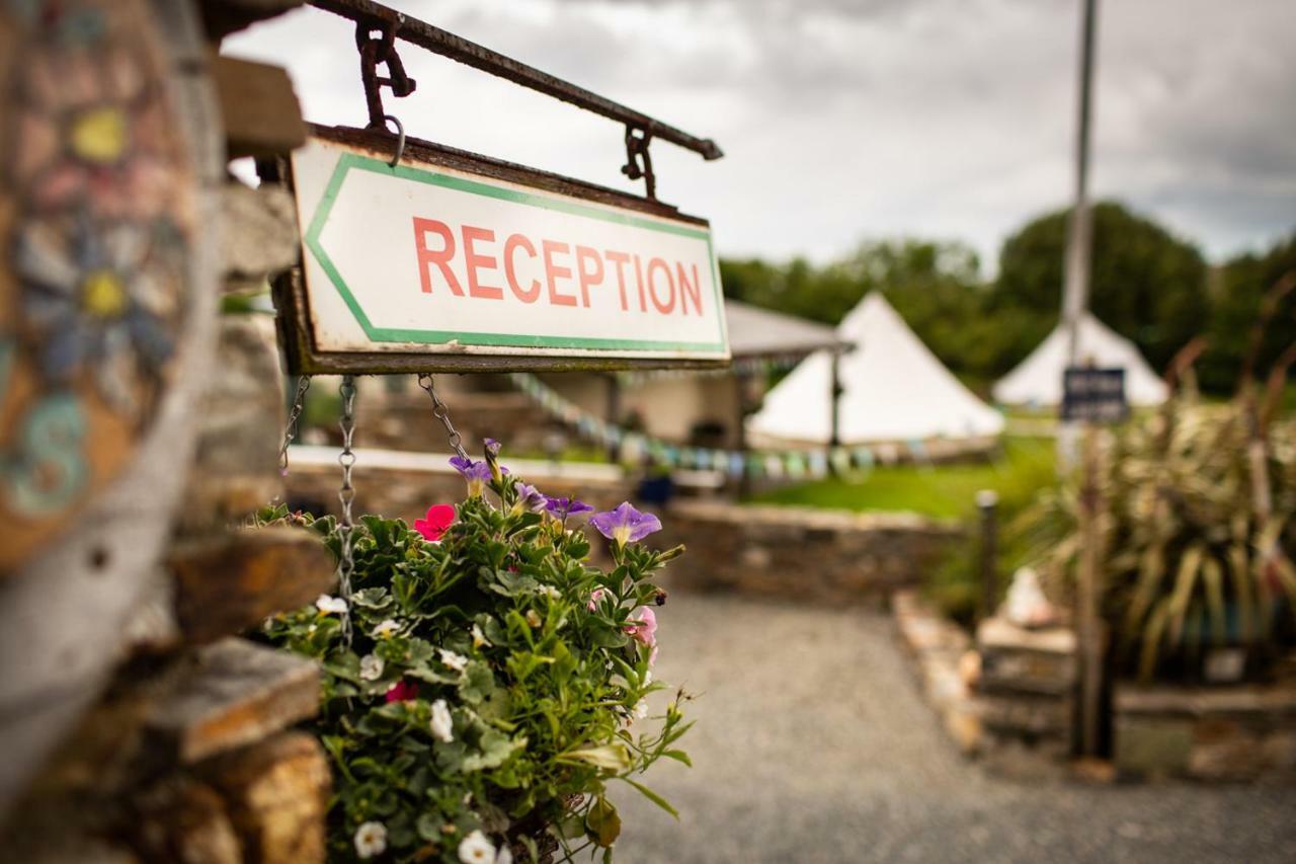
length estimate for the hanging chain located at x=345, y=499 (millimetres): 271
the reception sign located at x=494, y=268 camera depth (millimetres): 1207
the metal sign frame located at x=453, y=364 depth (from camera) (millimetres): 1131
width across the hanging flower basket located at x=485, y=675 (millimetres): 442
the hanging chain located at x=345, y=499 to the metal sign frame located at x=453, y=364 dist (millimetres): 178
